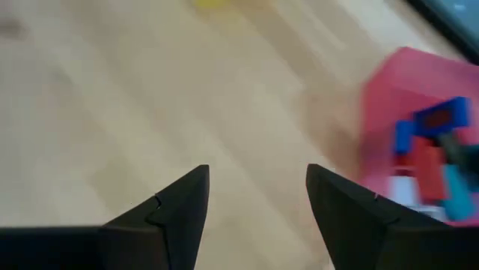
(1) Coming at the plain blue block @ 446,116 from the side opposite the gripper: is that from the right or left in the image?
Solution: right
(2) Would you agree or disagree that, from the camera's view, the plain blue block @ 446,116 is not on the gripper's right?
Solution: disagree
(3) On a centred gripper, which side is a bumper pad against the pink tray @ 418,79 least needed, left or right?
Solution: left
